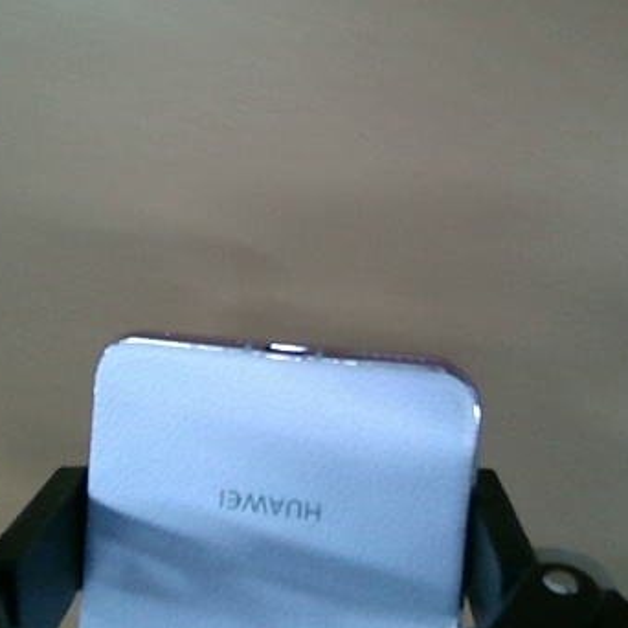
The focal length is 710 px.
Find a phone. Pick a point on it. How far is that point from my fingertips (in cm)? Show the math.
Where the fingertips would meet: pixel (282, 494), depth ≈ 16.4 cm
Phone: pixel (281, 485), depth ≈ 13.3 cm
Forward = object depth − fingertip depth = 13.3 − 16.4 = -3.1 cm
Right of the fingertips ≈ 0.2 cm
Down from the fingertips ≈ -1.3 cm
Straight-line distance = √(forward² + right² + down²) = √((-3.1)² + 0.2² + (-1.3)²) = 3.4 cm
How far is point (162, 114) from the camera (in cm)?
21.7
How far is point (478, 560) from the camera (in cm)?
12.8
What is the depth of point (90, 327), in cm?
22.9
